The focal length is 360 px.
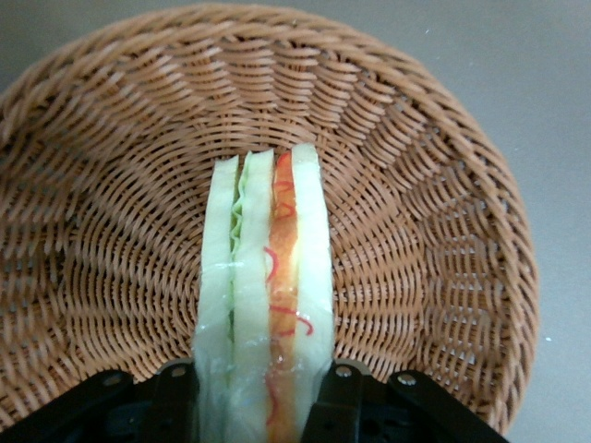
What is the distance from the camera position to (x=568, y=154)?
0.23 m

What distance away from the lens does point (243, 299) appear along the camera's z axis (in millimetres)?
126

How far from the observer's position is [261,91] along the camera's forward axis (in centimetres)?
18.6

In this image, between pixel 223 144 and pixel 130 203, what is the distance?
62mm

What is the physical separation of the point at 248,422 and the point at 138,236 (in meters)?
0.13

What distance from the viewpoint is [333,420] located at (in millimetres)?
87

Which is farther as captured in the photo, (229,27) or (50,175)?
(50,175)

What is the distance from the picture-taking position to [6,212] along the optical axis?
17.4 cm

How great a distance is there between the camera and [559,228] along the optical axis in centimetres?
23.1

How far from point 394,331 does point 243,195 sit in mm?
129

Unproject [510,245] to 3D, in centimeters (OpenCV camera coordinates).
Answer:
(10.0, 0.9, 16.8)

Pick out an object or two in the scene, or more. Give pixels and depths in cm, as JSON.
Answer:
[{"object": "sandwich", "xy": [268, 295], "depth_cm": 12.5}]

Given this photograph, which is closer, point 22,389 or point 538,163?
point 22,389

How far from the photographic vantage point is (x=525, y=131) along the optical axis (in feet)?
0.73

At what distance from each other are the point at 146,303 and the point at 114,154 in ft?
0.28

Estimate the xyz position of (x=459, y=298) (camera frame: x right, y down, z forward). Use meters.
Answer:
(0.090, 0.040, 0.198)

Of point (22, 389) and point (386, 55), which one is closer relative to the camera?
point (386, 55)

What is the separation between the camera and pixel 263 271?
0.13m
